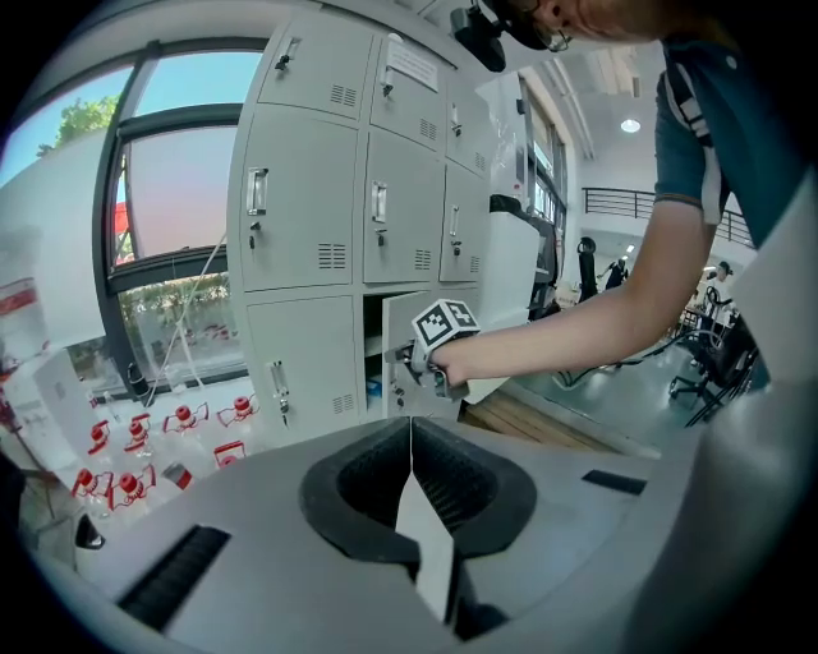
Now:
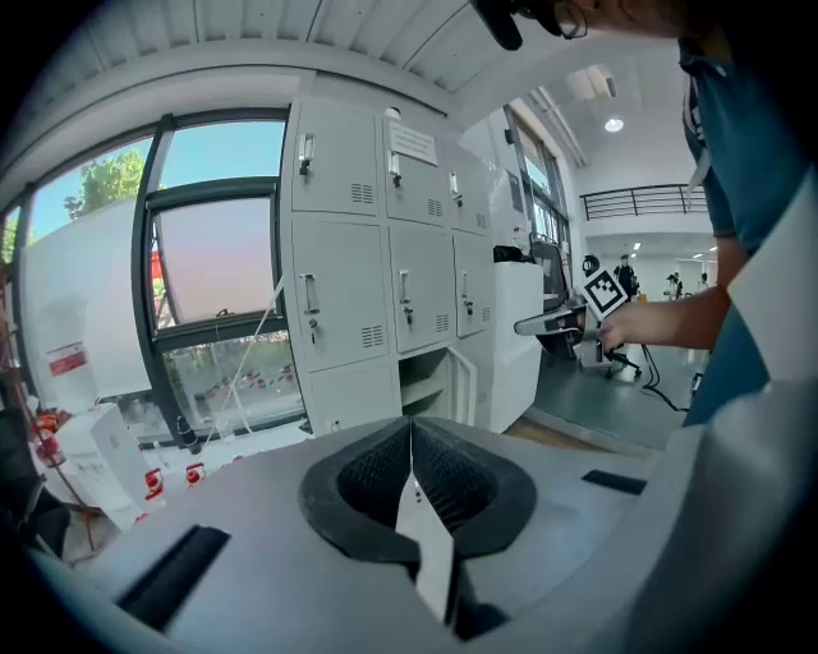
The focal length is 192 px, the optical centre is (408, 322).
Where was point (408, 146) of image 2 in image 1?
[407, 66]
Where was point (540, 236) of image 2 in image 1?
[537, 213]
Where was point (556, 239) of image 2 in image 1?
[553, 221]
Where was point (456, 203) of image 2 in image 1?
[454, 133]
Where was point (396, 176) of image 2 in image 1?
[387, 87]
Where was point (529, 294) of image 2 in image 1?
[523, 256]
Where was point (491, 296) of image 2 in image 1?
[482, 247]
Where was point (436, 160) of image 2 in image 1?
[437, 87]
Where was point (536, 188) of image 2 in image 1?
[540, 167]
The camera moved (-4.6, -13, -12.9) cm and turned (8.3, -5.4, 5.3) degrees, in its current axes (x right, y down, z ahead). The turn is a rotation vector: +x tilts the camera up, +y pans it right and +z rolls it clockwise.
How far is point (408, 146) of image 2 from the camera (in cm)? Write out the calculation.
Match in image 1: (407, 66)
Lens distortion: too large to triangulate
Depth by eye ≈ 62.1 cm
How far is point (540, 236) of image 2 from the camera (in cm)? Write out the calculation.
Match in image 1: (537, 213)
Lens distortion: too large to triangulate
Depth by eye ≈ 222.5 cm
